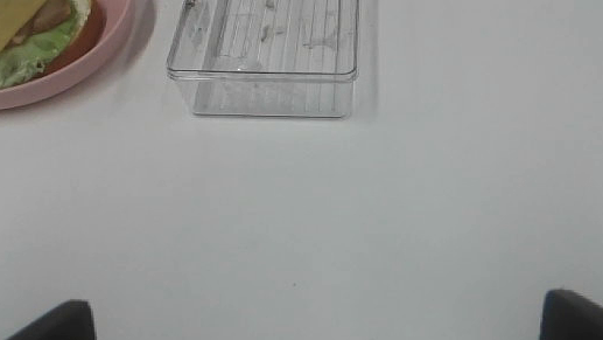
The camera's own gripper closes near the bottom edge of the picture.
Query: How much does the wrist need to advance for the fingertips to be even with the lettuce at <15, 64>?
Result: 345 millimeters.
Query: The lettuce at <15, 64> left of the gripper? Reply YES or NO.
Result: YES.
